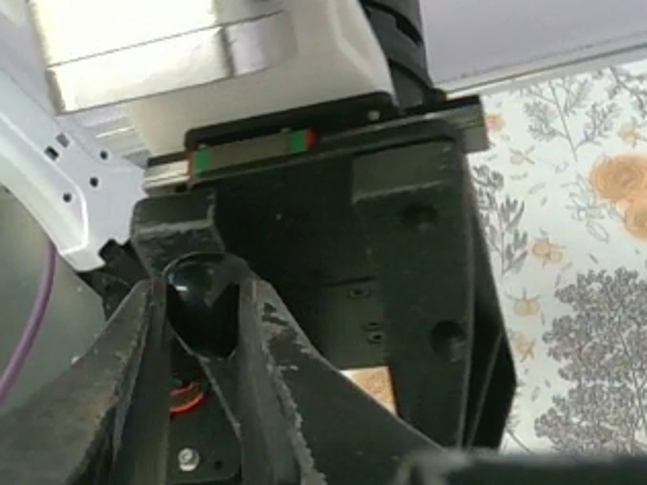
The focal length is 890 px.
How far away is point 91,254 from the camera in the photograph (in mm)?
505

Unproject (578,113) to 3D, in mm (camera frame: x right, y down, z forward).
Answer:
(185, -96, 677)

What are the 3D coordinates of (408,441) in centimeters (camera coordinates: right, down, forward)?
(0.7, 1.8, 8.3)

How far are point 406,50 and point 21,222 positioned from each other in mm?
648

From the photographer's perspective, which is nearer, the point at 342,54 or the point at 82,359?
the point at 82,359

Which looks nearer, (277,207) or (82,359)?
(82,359)

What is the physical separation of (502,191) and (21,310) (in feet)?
1.328

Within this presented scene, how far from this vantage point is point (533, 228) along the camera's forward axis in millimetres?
622

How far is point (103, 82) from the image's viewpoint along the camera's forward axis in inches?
5.97

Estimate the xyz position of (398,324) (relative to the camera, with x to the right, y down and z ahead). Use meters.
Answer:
(0.016, 0.018, 0.202)

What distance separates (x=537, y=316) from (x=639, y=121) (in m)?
0.178

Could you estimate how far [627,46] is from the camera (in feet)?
2.374

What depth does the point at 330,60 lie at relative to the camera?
187 millimetres

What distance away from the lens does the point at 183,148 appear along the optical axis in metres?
0.210

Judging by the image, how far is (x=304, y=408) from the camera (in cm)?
9.0

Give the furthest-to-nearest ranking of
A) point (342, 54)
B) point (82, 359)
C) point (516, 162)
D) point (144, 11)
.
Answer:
point (516, 162), point (342, 54), point (144, 11), point (82, 359)

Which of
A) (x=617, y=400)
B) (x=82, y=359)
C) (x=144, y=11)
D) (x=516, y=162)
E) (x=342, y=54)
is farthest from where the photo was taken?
(x=516, y=162)

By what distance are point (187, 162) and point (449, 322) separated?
69 mm

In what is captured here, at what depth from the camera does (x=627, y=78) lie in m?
0.684

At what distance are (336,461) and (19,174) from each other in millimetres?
442

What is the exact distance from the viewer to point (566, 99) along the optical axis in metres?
0.692

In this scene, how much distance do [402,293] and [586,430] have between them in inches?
13.97
